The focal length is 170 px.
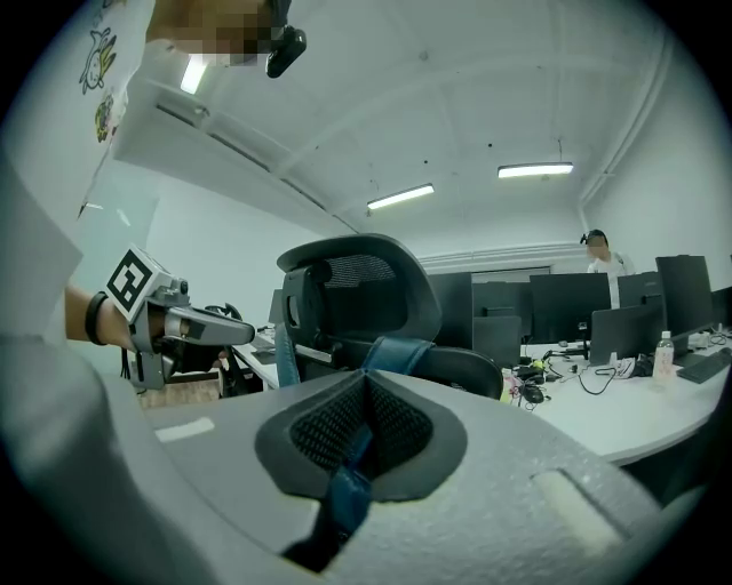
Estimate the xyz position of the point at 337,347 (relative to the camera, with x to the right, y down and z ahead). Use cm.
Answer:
(-4.2, 8.8, 24.0)

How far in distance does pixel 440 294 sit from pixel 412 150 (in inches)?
101.96

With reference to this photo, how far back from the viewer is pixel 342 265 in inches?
9.74

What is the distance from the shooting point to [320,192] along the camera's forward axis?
10.509 feet

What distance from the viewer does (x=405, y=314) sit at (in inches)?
9.53

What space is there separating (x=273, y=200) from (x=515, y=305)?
341.9 centimetres

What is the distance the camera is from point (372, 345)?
0.221 meters

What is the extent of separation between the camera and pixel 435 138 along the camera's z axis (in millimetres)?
1871

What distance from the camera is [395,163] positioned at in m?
2.428

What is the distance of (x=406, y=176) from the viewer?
266.0cm

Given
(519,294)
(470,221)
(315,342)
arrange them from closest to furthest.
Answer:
(315,342) < (519,294) < (470,221)

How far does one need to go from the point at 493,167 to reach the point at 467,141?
0.705m

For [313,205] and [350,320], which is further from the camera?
[313,205]

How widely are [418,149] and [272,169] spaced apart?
2478 millimetres

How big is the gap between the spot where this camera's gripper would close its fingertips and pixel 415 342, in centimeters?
11.6

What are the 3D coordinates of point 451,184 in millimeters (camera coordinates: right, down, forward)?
(1508, -1844, 2648)

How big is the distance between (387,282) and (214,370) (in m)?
2.756

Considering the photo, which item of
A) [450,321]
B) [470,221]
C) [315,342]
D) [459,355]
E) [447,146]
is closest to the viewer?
[459,355]

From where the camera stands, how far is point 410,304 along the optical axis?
0.777 ft

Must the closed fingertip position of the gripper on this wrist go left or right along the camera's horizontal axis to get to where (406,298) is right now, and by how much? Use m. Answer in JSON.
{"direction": "right", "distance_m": 0.062}

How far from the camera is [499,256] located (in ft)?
9.034

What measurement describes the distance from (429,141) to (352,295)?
2.812 m

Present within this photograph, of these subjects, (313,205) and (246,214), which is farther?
(313,205)

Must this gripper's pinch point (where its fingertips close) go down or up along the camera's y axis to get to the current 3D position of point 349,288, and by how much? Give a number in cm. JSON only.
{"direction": "up", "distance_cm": 5.1}

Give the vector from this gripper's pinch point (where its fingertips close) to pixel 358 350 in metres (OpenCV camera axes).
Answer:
(-0.005, 0.036, 0.127)

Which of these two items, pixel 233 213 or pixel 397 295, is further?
pixel 233 213

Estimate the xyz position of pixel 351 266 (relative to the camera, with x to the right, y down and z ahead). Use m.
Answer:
(-0.022, -0.029, 0.244)
